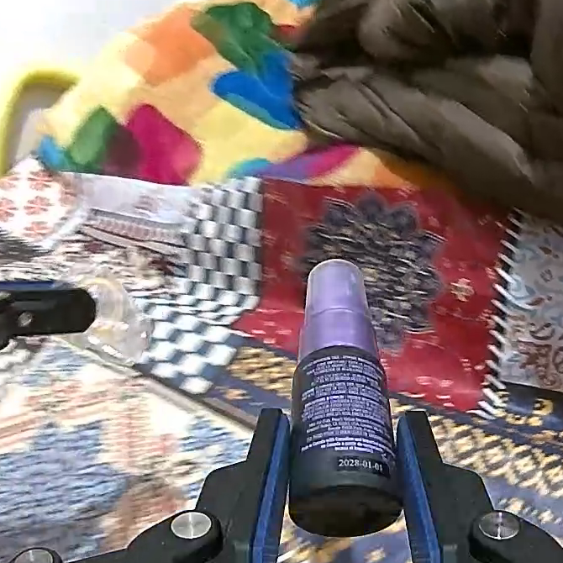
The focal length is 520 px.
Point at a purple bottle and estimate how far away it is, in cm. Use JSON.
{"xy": [343, 408], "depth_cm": 12.0}
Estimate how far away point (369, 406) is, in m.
0.12
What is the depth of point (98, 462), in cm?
29.2
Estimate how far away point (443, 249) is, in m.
0.34
